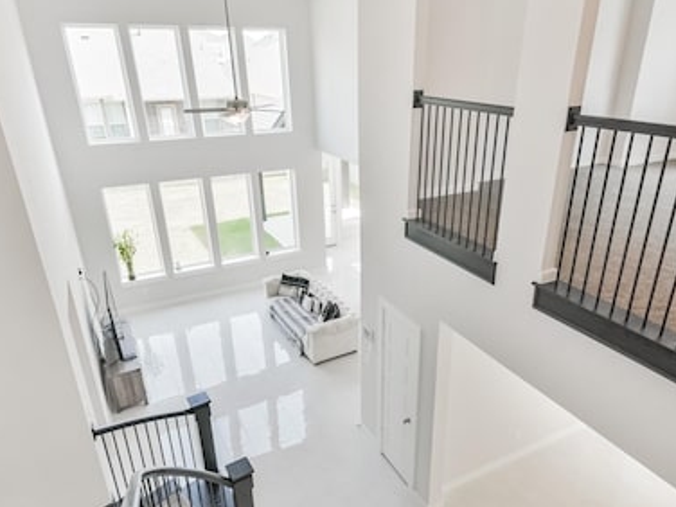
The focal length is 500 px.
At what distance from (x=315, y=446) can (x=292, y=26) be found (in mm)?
7335

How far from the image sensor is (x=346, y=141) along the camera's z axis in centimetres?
907

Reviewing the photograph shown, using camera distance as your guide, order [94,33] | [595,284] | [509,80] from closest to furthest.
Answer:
1. [595,284]
2. [509,80]
3. [94,33]

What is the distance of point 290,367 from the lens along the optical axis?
7.50 meters

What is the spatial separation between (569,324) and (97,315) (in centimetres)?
795

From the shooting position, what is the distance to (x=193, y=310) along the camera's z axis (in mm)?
9620

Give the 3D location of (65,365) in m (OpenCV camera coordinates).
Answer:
(-2.02, 0.85, 3.78)

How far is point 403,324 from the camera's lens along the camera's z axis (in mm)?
4667

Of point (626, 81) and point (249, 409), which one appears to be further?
point (249, 409)

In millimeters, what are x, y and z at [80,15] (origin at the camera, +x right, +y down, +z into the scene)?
(-3871, -3561, 8072)

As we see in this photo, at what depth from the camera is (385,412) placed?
17.6ft

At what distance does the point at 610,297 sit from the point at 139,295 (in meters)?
8.72

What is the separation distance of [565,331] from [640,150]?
12.7 feet

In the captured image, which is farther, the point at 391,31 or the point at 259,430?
the point at 259,430

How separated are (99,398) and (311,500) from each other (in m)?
2.56

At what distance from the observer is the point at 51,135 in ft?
27.2

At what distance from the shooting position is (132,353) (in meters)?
7.08

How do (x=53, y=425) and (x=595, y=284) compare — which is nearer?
(x=595, y=284)

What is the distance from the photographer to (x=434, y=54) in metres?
4.92

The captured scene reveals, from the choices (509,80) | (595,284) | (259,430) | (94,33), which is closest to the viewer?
(595,284)

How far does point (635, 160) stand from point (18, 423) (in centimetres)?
659

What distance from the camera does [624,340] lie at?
2429 mm

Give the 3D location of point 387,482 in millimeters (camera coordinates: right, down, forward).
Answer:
(548, 2512, 5241)
